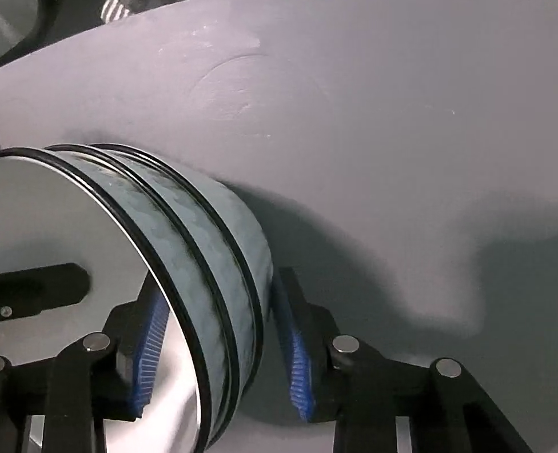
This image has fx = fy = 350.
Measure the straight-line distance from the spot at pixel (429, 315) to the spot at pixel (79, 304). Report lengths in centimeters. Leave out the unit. 15.1
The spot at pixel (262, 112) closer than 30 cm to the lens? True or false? true
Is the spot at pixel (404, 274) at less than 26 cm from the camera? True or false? true
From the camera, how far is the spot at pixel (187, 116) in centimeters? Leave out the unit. 15.3
